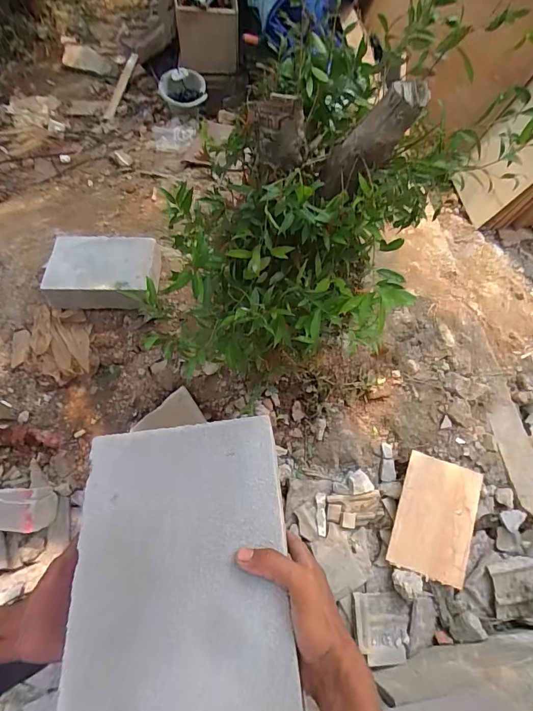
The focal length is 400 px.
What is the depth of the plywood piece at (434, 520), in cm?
125.6
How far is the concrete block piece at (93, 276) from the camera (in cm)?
122.0
